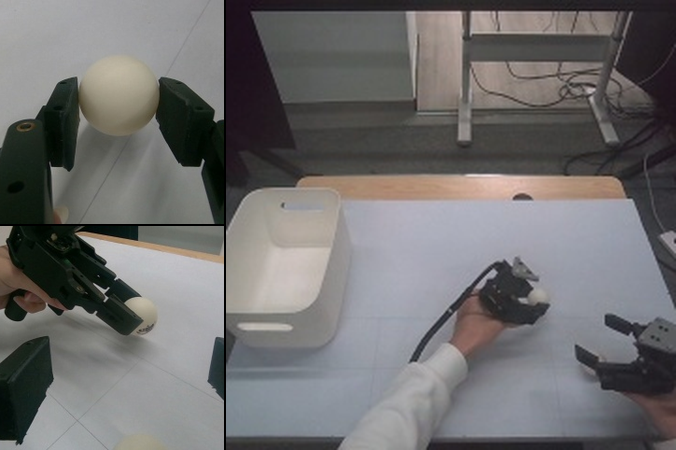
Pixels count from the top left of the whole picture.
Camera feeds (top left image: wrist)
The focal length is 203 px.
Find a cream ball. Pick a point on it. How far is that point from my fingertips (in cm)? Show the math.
Where the fingertips would meet: at (114, 103), depth: about 10.8 cm
Cream ball: at (118, 94), depth: about 7.7 cm
Forward = object depth - fingertip depth = 7.7 - 10.8 = -3.1 cm
Right of the fingertips: about 0.0 cm
Down from the fingertips: about -0.2 cm
Straight-line distance = sqrt(forward^2 + right^2 + down^2) = sqrt((-3.1)^2 + 0.0^2 + (-0.2)^2) = 3.1 cm
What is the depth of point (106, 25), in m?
0.179
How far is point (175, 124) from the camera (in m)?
0.079
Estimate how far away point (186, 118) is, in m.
0.071
